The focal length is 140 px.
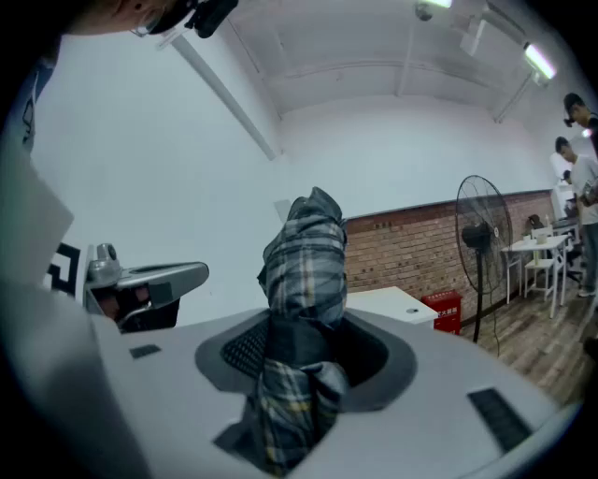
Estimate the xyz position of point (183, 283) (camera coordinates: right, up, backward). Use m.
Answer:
(-0.128, -0.048, -0.121)

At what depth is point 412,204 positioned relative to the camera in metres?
1.12

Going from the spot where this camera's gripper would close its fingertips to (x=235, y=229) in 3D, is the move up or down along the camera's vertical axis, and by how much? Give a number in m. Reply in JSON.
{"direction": "up", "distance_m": 0.104}

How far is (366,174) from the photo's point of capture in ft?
4.11

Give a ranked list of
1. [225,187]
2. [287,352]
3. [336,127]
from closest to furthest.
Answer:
[287,352], [225,187], [336,127]

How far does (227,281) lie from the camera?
1.921ft

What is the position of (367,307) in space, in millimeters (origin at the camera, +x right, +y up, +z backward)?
(408, -427, -790)

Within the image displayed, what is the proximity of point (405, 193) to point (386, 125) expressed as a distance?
2.920 ft

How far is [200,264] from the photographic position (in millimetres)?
142

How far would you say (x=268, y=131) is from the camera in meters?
1.20

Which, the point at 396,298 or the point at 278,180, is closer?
the point at 396,298

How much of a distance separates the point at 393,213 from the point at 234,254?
1.47 m

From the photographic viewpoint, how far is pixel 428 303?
0.99 meters

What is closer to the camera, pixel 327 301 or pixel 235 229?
pixel 327 301

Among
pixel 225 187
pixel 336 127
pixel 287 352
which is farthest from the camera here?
pixel 336 127

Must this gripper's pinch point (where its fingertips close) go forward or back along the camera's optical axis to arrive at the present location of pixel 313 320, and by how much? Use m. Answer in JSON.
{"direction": "back", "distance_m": 0.024}

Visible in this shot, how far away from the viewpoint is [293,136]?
59.24 inches

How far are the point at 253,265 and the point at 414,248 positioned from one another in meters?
1.47

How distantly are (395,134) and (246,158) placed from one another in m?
1.61

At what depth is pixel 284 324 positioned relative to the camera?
3.29 inches

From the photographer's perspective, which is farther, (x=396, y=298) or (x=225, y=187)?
(x=396, y=298)

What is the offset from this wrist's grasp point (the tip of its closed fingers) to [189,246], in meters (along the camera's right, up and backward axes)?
(-0.405, 0.027, -0.325)

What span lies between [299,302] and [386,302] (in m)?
0.97

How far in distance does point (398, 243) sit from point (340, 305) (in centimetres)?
148.8

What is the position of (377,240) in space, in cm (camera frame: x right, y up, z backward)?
(75.0, -1.6, -130.8)

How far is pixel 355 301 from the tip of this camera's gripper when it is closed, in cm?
99.7

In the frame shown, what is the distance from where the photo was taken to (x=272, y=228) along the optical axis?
3.744 feet
